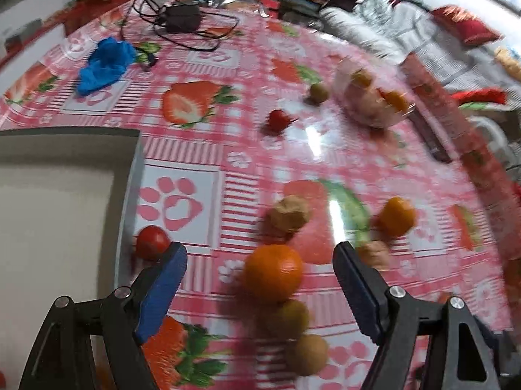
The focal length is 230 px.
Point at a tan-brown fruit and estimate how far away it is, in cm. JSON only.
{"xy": [305, 355], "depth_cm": 9.9}
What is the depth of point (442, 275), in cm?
17.3
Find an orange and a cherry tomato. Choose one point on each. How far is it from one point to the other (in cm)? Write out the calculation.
Orange: pixel (272, 275), depth ~ 11.4 cm
Cherry tomato: pixel (153, 241), depth ~ 11.9 cm
Offset across the image ~ 6.9 cm
Depth offset = 11.9 - 11.4 = 0.5 cm
Total distance = sqrt(offset across the image**2 + depth offset**2) = sqrt(6.9**2 + 0.5**2) = 6.9 cm
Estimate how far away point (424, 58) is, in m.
1.27
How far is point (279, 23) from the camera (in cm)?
47.9
